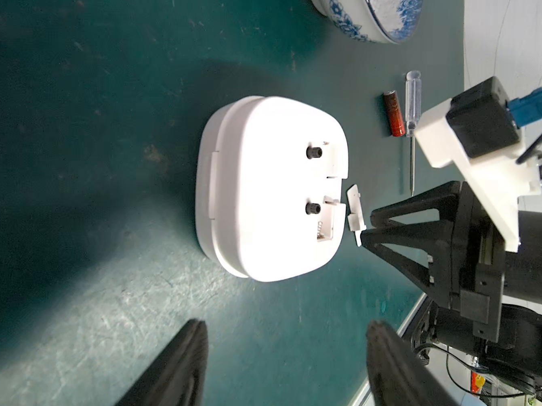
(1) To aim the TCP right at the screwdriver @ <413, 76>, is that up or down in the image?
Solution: Seen from the hand camera, aiming at the screwdriver @ <413, 76> calls for a shift up.
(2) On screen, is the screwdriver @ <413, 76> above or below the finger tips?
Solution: The screwdriver @ <413, 76> appears above the finger tips in the picture.
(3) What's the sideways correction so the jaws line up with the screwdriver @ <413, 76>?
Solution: The lateral move that lines the hand up with the screwdriver @ <413, 76> is 6.0 in right.
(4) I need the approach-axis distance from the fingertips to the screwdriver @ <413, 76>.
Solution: For the fingertips to be even with the screwdriver @ <413, 76>, the arm must advance 11.3 in.
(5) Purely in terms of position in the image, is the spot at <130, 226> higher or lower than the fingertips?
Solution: In the image, the spot at <130, 226> appears higher than the fingertips.
